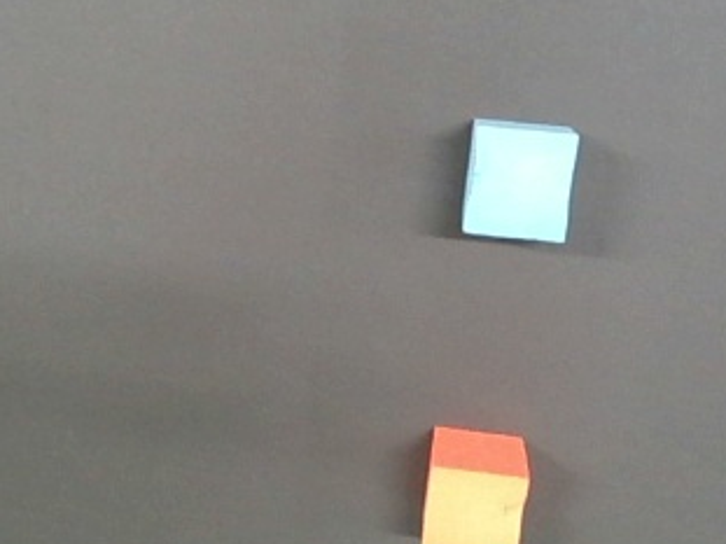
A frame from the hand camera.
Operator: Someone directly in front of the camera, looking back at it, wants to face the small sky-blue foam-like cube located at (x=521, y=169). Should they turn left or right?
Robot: Left
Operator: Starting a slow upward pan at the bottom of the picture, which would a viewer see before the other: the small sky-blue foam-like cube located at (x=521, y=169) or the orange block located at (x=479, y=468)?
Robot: The orange block
